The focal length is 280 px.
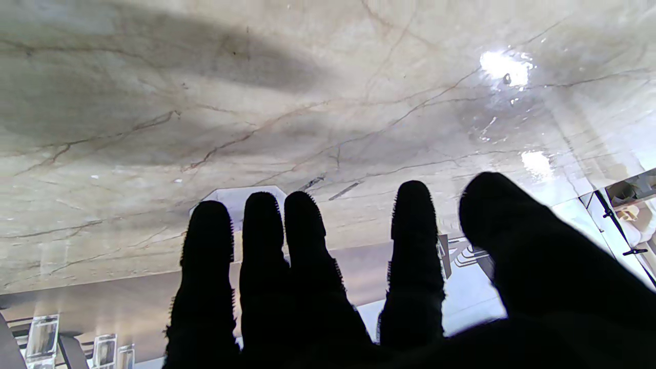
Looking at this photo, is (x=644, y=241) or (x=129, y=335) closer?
(x=129, y=335)

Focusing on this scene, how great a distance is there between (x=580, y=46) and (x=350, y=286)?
616mm

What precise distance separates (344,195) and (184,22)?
9.41 inches

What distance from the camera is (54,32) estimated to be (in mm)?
100

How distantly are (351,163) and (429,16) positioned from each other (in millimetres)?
138

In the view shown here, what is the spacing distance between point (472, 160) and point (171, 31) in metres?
0.305

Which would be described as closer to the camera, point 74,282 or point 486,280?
point 74,282

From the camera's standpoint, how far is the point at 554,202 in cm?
73.6

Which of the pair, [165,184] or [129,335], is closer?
[165,184]

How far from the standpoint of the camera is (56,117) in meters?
0.134

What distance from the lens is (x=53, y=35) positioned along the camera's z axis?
0.101 meters

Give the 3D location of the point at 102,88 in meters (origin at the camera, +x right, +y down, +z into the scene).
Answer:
(-0.102, -0.044, 0.126)

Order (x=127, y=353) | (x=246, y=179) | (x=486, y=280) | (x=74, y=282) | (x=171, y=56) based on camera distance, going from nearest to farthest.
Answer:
(x=171, y=56)
(x=246, y=179)
(x=74, y=282)
(x=127, y=353)
(x=486, y=280)

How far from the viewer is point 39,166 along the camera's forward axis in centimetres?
16.3

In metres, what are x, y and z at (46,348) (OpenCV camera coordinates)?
(-0.418, 0.245, 0.407)

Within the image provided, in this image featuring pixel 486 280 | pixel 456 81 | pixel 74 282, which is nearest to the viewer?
pixel 456 81

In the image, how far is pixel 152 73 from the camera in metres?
0.125

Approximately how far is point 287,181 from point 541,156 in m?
0.328

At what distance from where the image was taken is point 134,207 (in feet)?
0.776

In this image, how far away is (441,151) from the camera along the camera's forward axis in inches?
10.82

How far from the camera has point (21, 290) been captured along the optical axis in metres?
0.389

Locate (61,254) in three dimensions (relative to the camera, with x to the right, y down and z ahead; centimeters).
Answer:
(-28.6, 7.5, 29.7)

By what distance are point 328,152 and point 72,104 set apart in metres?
0.155
